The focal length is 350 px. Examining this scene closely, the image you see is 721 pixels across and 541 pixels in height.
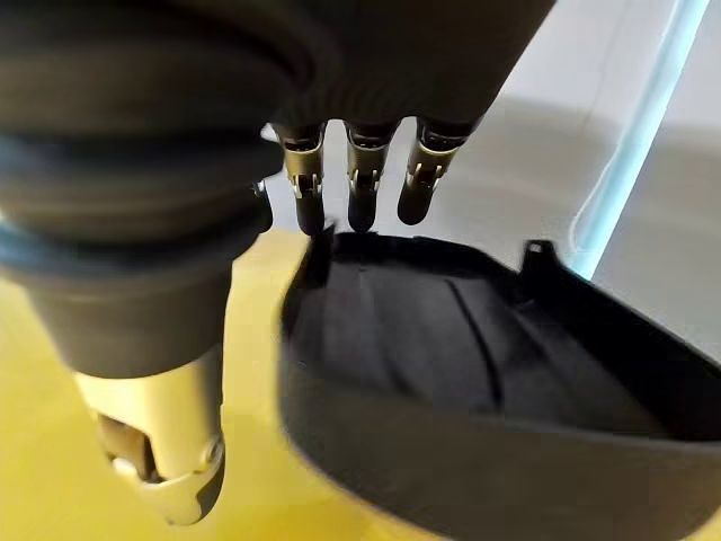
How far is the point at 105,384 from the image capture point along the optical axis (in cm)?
6.8

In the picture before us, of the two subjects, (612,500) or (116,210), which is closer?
(116,210)

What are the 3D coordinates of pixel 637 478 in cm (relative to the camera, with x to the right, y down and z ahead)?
(6.0, 3.9, 7.2)

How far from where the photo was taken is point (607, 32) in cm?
53.3

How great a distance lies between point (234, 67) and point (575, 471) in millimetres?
95

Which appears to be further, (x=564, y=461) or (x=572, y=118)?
(x=572, y=118)

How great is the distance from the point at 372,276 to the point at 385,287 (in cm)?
1.3

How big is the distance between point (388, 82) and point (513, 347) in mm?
148

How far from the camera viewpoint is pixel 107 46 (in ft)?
0.13

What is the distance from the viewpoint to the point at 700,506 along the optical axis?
72 millimetres

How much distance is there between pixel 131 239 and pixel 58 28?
25 mm

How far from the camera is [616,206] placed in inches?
22.68

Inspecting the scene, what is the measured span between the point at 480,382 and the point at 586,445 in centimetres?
9.4

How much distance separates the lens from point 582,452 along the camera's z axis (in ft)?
0.23

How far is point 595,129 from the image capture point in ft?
1.85

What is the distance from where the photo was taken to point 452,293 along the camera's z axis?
213 millimetres

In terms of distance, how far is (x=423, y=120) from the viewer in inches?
4.09

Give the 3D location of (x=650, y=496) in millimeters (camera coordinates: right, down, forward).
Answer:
(63, 43, 73)

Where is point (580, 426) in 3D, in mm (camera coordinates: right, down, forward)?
(91, 53, 136)

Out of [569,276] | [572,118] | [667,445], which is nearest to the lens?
[667,445]

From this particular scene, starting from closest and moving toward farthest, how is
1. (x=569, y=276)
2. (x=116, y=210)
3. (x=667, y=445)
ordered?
(x=116, y=210) → (x=667, y=445) → (x=569, y=276)

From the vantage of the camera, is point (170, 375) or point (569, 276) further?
point (569, 276)

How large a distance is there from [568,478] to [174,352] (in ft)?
0.27
